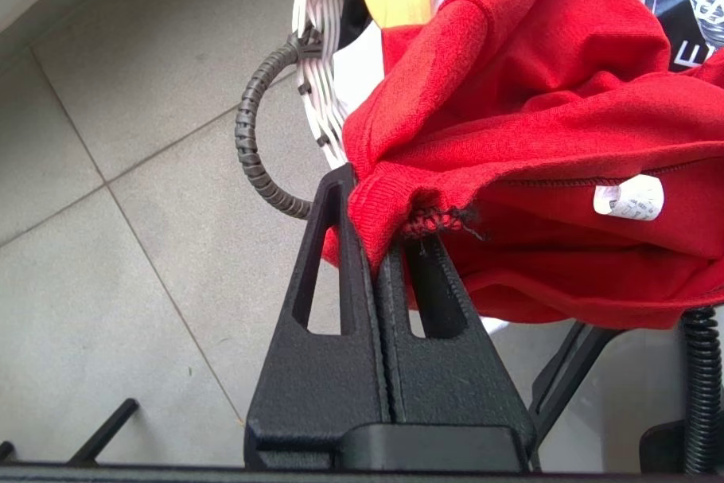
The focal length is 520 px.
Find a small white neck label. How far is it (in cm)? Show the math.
Pixel: (627, 198)
Edges: (626, 218), (631, 178)
Apparent size = √((631 - 626)² + (218 - 178)²) = 40 px
Real size ≈ 1.3 cm
Distance from the camera = focal length · real size / apparent size = 520 · 1.3 / 40 = 16.9 cm
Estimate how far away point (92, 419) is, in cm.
100.9
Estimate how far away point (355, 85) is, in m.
0.353
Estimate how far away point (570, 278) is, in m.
0.206
